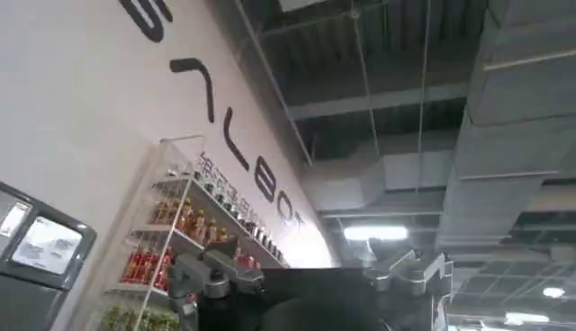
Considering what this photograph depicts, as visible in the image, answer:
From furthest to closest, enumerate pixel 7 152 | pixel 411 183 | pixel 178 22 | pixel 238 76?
pixel 411 183, pixel 238 76, pixel 178 22, pixel 7 152

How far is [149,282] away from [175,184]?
0.59 meters

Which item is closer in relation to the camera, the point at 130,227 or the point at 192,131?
the point at 130,227

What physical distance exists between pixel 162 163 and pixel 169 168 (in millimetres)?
61

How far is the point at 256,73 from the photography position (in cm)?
391.1

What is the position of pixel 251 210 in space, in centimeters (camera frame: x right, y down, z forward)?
(-46.9, 46.2, 349.6)

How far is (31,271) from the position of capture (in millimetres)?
565

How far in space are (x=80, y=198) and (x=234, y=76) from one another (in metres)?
2.19

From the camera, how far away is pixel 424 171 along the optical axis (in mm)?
4728

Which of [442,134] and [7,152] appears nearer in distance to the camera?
[7,152]

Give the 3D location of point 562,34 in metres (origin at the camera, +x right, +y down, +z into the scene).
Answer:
(1.972, -0.993, 2.150)

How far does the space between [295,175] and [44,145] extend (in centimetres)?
389.7

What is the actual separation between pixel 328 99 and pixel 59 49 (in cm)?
305.2

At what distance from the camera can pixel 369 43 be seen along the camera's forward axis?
151.64 inches

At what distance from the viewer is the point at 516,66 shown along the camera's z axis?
7.944 feet

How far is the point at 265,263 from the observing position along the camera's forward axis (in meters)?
3.11

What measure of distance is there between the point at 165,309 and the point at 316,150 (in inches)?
162.09

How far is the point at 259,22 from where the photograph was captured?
3757 millimetres

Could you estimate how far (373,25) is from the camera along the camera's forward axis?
3.62 meters

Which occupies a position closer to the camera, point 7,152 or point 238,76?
point 7,152

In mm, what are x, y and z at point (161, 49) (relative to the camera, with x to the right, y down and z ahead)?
(-1005, -937, 2286)

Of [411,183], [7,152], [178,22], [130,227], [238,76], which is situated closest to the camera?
[7,152]

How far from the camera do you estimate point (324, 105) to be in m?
4.13
